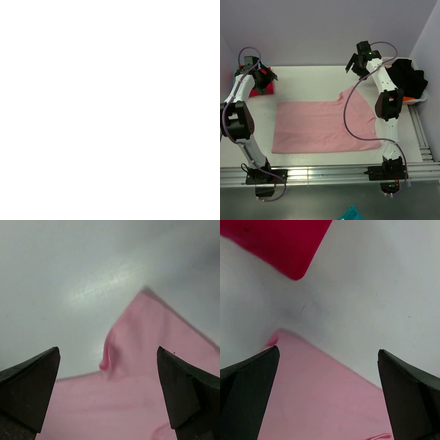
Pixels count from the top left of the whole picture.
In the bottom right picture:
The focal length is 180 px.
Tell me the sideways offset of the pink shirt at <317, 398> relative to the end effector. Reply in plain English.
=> 28 millimetres left, approximately.
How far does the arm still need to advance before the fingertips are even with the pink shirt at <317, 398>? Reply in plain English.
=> 39 millimetres ahead.
